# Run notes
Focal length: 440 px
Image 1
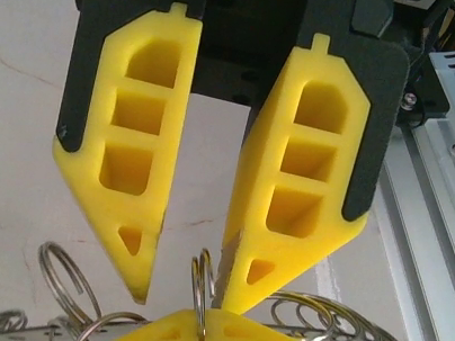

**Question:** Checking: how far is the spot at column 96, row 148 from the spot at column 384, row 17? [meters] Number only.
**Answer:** 0.071

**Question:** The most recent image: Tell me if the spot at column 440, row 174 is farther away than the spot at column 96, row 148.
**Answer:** yes

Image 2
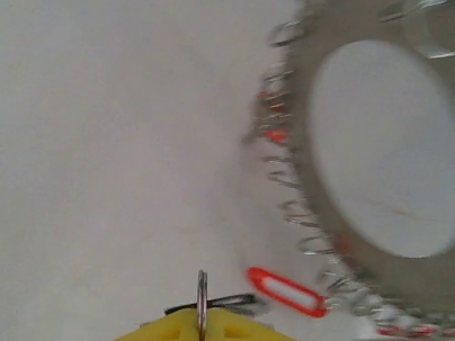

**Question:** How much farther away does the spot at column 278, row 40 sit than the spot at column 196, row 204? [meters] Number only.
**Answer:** 0.061

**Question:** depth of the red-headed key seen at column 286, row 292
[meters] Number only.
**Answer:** 0.262

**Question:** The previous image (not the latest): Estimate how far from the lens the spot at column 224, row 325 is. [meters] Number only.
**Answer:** 0.083

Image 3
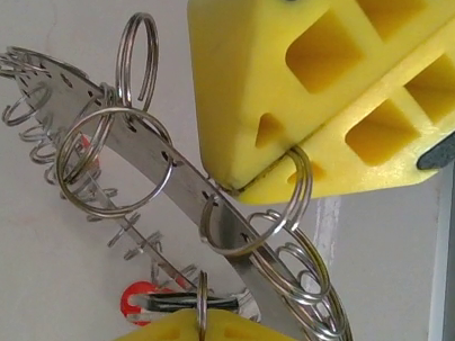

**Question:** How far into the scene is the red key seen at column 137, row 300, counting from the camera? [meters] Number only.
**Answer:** 0.221

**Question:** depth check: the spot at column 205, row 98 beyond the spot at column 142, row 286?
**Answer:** no

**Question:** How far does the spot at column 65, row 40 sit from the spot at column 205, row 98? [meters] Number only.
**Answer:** 0.216

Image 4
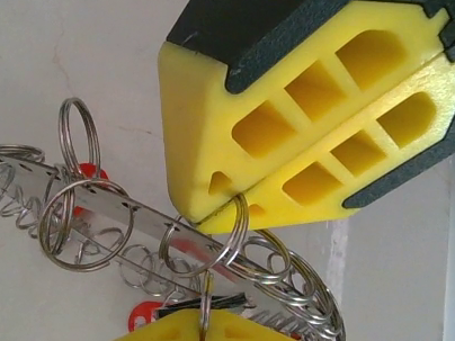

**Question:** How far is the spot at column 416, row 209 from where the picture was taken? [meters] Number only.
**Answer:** 0.284

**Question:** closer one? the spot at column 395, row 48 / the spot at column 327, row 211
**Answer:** spot at column 395, row 48

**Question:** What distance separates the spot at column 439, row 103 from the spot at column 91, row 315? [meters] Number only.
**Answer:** 0.199

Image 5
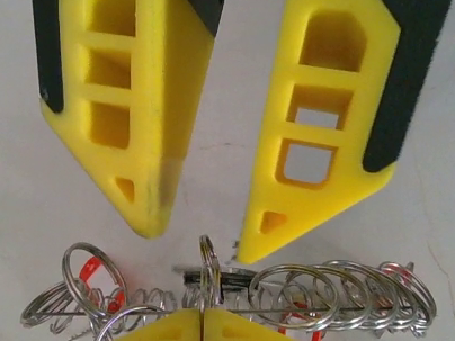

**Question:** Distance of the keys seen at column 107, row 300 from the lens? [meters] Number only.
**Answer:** 0.254

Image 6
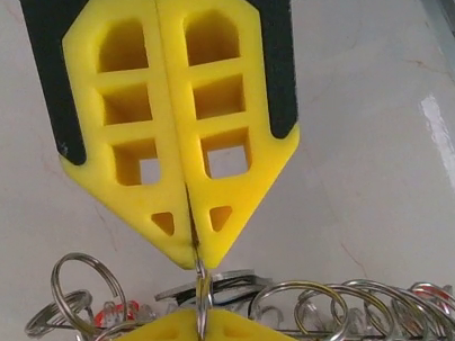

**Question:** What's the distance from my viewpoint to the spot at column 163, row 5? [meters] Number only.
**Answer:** 0.085

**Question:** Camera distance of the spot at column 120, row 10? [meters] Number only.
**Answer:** 0.085

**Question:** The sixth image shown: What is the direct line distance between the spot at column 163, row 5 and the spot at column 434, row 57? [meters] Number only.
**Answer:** 0.233

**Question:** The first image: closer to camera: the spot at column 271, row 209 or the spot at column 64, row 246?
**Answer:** spot at column 271, row 209

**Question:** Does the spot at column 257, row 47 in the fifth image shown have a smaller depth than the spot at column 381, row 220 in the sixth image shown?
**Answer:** no

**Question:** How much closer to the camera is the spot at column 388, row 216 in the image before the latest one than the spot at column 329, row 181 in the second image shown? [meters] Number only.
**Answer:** 0.054

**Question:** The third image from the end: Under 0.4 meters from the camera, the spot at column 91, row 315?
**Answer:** yes

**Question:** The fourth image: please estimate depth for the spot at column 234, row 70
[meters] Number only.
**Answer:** 0.076

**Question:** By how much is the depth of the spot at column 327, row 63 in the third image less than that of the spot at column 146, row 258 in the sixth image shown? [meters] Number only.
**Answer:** 0.189

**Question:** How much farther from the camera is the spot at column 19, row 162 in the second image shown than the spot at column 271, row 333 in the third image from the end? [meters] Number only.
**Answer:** 0.181

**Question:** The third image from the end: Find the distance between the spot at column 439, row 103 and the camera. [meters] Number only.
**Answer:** 0.090

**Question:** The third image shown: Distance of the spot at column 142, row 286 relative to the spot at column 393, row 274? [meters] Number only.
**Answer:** 0.148

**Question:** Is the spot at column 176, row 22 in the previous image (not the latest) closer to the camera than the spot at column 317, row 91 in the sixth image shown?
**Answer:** yes

